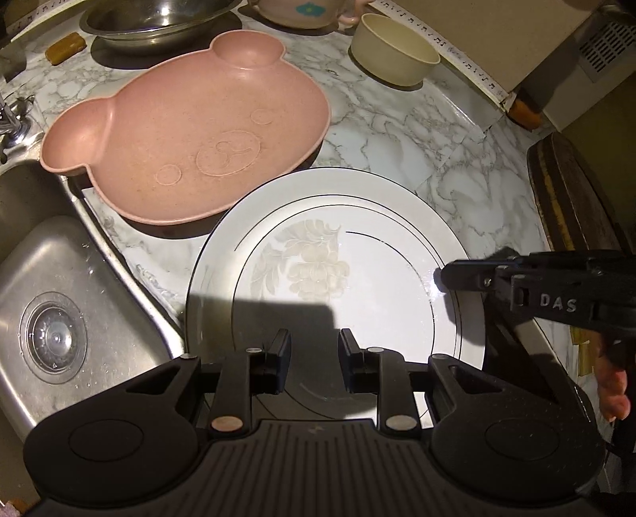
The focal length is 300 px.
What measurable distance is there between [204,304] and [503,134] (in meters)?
0.501

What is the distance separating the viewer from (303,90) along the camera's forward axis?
228 mm

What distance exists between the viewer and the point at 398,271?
20.6cm

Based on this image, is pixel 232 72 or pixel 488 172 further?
pixel 488 172

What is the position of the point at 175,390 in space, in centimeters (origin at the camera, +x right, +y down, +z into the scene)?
(-3.9, 3.4, 7.0)

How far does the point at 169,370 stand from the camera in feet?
0.272

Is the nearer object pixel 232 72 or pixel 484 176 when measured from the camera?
pixel 232 72

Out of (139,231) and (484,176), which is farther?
(484,176)

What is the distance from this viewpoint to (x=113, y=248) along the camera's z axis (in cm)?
18.6

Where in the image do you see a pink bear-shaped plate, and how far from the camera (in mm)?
[190, 139], 205 mm

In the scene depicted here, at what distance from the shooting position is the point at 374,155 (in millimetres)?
261

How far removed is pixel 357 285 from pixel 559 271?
130 millimetres

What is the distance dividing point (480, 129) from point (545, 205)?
148mm

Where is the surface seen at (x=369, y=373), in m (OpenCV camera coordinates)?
(0.019, 0.039, 0.101)

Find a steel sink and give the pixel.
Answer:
(59,278)

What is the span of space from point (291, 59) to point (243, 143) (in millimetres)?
151

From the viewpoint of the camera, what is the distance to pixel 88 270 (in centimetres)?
27.9

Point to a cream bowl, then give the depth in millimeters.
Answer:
(397, 52), 256 millimeters

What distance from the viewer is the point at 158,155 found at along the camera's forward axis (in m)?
0.193

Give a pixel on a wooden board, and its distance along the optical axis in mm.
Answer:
(568, 191), 300 mm

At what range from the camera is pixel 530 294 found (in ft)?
0.430
